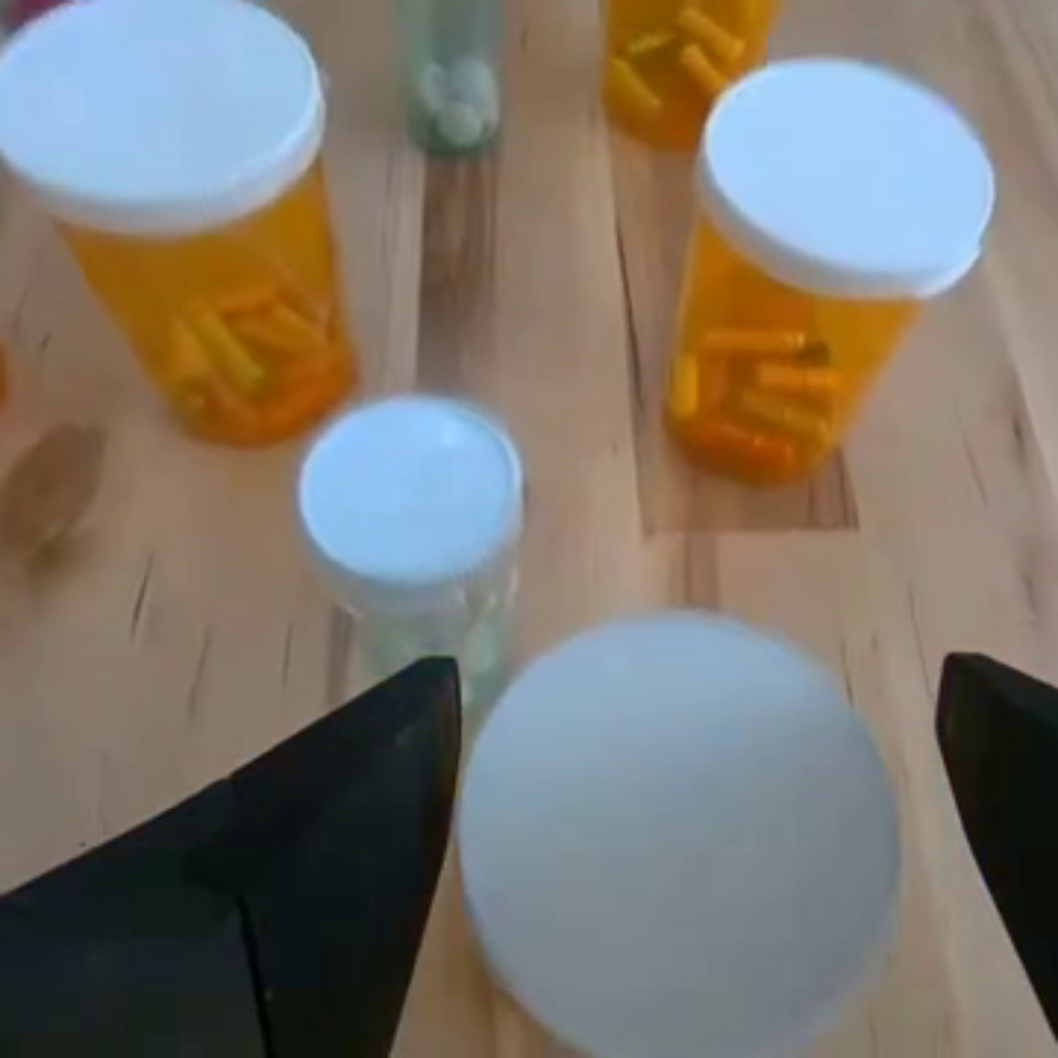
[request] If this image were projected onto a thin screen and watched from in front of the screen, would the bottle @ [409, 489] appear to the right or left of the white cap @ [847, 171]?
[reply] Left.
[request] After turning the image 90 degrees counterclockwise, is the bottle @ [409, 489] below or above the white cap @ [847, 171]?
[reply] Below.
[request] Ranking the objects by how close they appear to the image's bottom edge, closest first, does the white cap @ [847, 171] rank above the bottle @ [409, 489]?
[reply] No.
